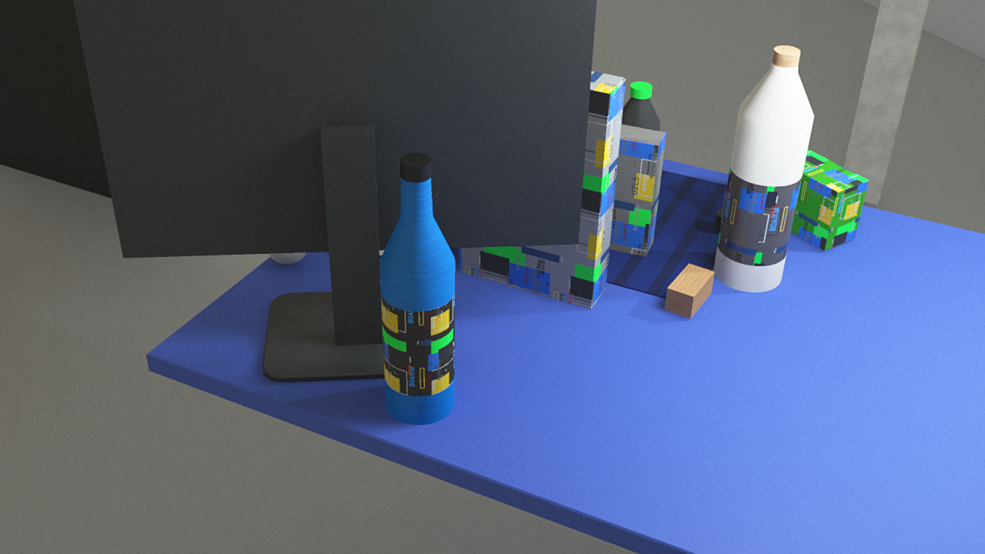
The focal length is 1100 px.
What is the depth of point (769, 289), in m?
1.42
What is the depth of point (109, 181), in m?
1.17
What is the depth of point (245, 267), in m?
3.08
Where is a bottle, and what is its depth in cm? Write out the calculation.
Pixel: (764, 178)
Edge pixels: (741, 290), (789, 46)
Size in pixels = √((789 − 741)² + (290 − 46)²) = 249 px
Actual size ≈ 31.7 cm
Distance = focal length × actual size / size in pixels = 1100 × 31.7 / 249 = 140.0 cm
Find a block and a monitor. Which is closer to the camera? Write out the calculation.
Block: pixel (689, 291), depth ≈ 134.9 cm
Monitor: pixel (332, 137), depth ≈ 113.6 cm
Compare the depths: 113.6 < 134.9
Answer: monitor
